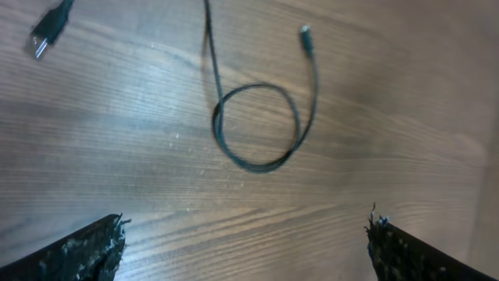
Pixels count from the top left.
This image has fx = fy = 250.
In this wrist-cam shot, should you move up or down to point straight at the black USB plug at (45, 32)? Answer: up
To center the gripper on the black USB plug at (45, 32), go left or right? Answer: left
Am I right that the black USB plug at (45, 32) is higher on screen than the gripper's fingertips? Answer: yes
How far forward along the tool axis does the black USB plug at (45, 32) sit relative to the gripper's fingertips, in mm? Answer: ~138 millimetres
